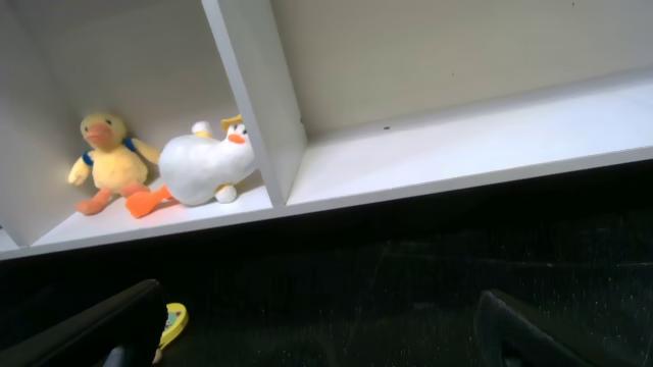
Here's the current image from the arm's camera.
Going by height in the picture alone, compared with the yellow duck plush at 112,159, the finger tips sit lower.
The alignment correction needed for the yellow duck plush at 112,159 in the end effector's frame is 282 mm left and 100 mm down.
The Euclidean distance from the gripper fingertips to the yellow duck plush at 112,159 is 436 mm.
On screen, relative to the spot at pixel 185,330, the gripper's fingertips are higher.
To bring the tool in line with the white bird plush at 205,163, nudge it left.
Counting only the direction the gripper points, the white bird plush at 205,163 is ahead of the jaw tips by 235 mm.
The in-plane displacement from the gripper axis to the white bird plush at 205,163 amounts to 126 mm left and 67 mm down.
